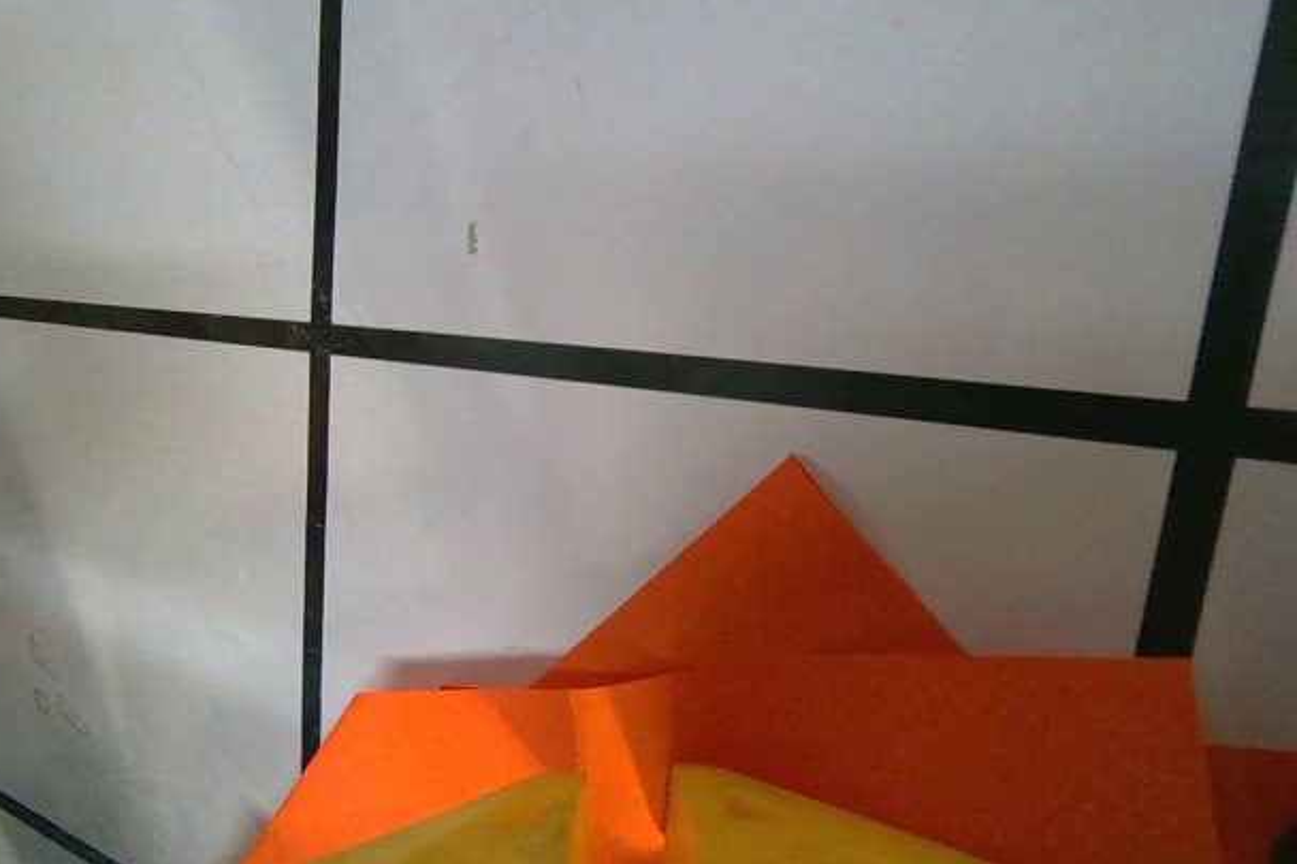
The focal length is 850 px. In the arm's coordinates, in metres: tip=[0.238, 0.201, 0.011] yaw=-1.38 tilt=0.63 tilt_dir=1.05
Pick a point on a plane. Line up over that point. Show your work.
Plane: pixel (786, 621)
Spot straight below the gripper: (632, 812)
Error right in the image ≈ 0.018 m
Error up in the image ≈ 0.023 m
Image right, in the arm's axes = (cos(yaw), sin(yaw)) = (cos(-1.38), sin(-1.38)) = (0.190, -0.982)
Image up, in the arm's axes = (-sin(yaw), cos(yaw)) = (0.982, 0.190)
Move = error right · image right + error up · image up = 0.018 · (0.190, -0.982) + 0.023 · (0.982, 0.190) = (0.026, -0.013) m
Target = tip + move = (0.238, 0.201) + (0.026, -0.013) = (0.264, 0.188) m
Length of the move = √(0.026² + (-0.013)²) = 0.029 m
Already lined up (within 0.02 m)? 0.029 ≥ 0.02, so no
